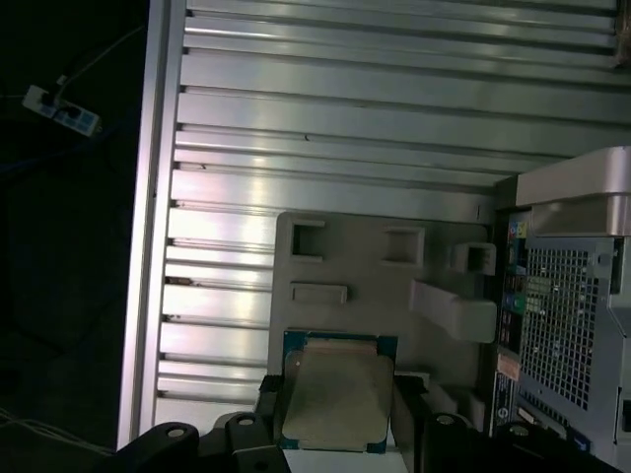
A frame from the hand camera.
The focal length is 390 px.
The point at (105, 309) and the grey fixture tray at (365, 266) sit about 43in from each other.
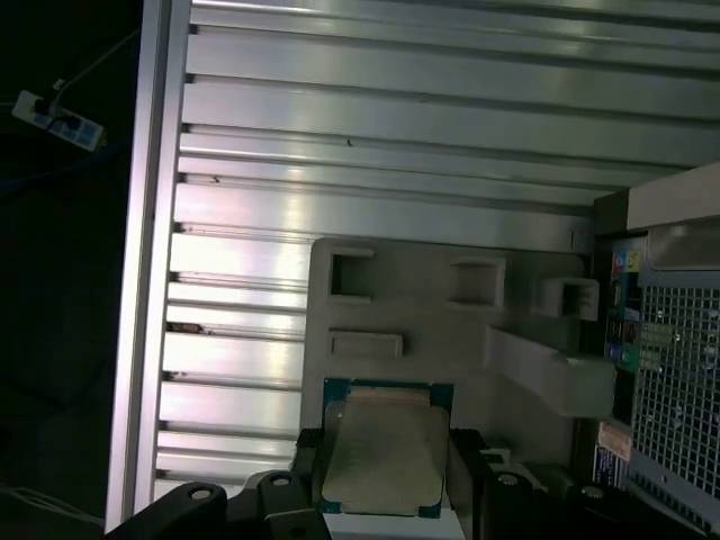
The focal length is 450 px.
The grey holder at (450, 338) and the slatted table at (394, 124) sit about 7in from each other.
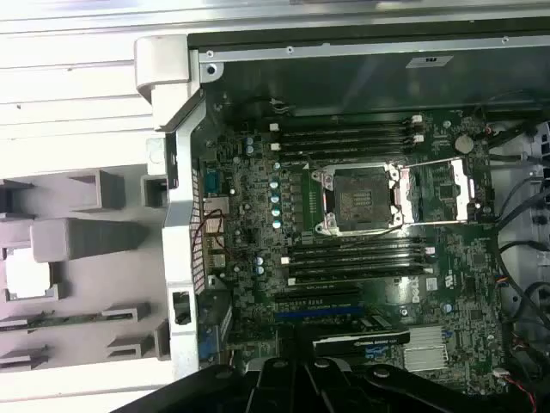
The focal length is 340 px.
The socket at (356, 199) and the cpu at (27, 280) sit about 14in from each other.
